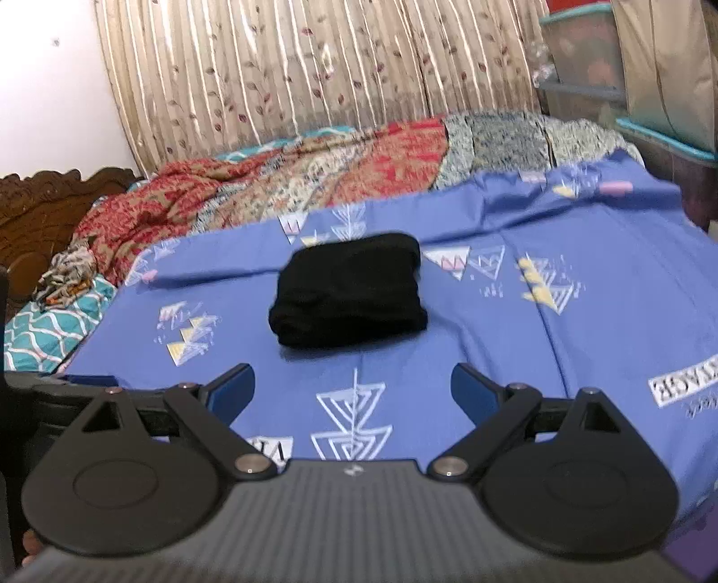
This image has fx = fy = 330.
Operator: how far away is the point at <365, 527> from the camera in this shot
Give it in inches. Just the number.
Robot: 1.6
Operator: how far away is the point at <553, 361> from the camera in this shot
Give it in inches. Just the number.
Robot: 12.2
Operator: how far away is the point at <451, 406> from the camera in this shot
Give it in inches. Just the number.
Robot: 12.2
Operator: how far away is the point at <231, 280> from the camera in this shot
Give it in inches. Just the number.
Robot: 27.9
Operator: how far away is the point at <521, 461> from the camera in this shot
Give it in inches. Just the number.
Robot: 2.1
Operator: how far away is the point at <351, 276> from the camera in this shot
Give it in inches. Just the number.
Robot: 17.6
